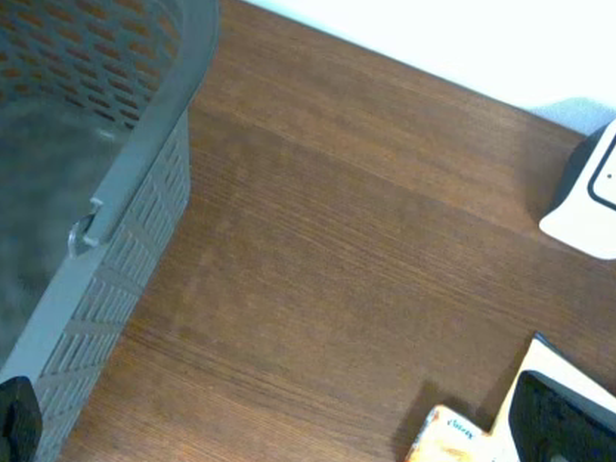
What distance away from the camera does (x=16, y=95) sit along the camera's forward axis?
0.499 m

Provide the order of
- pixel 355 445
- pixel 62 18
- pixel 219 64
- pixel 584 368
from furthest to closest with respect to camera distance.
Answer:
1. pixel 219 64
2. pixel 584 368
3. pixel 355 445
4. pixel 62 18

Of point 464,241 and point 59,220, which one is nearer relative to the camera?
point 59,220

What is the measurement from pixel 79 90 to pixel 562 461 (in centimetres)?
50.6

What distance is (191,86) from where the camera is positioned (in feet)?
0.807

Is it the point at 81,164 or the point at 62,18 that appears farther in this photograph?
the point at 81,164

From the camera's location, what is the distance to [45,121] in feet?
1.654

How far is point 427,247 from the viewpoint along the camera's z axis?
0.536 metres

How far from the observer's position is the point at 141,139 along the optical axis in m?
0.237

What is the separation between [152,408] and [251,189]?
24.9 centimetres

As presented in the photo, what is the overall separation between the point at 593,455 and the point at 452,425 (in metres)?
0.429

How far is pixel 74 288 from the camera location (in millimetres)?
224

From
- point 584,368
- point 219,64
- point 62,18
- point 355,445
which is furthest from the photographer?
point 219,64

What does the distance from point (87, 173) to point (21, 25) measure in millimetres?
153

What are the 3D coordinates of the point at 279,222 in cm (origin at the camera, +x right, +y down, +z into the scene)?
(-3.2, -1.0, 52.7)

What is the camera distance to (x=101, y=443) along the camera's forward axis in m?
0.450

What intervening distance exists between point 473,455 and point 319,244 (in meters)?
0.253

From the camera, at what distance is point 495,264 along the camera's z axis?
537mm

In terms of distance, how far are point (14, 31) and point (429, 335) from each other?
1.616ft

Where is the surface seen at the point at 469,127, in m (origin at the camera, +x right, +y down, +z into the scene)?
(0.189, -0.122, 0.579)

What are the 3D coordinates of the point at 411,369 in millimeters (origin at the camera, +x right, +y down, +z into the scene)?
(105, 143, 499)

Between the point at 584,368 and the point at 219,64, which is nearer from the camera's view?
the point at 584,368

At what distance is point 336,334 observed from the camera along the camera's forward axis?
0.501 meters
